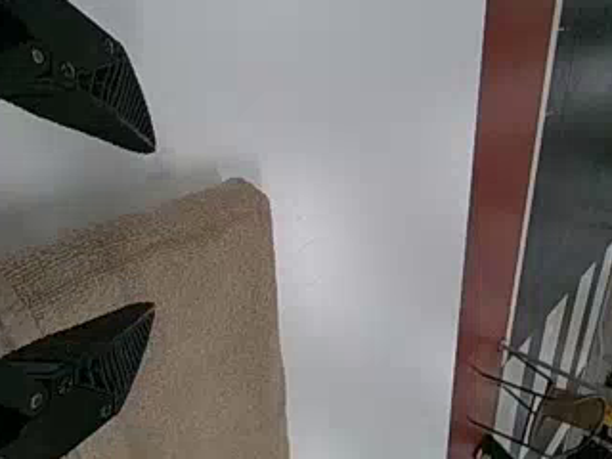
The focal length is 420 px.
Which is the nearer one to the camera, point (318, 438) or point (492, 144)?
point (318, 438)

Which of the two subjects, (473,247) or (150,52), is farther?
(473,247)

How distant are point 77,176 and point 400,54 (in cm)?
28.7

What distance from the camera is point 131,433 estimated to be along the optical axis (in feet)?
0.84

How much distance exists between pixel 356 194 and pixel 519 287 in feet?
10.95

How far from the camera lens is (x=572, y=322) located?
4.68 metres

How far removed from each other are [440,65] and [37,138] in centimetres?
36.2

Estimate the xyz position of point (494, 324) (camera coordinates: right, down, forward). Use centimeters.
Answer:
(142.0, 71.4, 311.2)

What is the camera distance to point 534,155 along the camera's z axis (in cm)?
283.1

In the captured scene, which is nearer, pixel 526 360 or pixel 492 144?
pixel 492 144

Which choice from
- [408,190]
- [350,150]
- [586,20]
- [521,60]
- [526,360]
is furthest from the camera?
[526,360]

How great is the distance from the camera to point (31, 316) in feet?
0.64

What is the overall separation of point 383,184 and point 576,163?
3786 mm

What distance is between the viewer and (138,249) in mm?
228

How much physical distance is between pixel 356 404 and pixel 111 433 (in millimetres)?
299

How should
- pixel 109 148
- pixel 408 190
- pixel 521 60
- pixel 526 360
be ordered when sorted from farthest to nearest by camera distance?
pixel 526 360 → pixel 521 60 → pixel 408 190 → pixel 109 148

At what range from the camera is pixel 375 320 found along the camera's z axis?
18.00 inches

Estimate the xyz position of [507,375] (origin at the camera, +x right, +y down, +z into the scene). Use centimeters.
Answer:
(175.9, 127.7, 359.2)

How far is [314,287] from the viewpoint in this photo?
0.38 m

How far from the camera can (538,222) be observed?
10.493 ft

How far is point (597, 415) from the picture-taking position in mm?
2994

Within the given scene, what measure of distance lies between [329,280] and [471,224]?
2.30 m

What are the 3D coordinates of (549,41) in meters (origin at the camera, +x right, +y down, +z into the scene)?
(1.519, -1.175, 2.549)
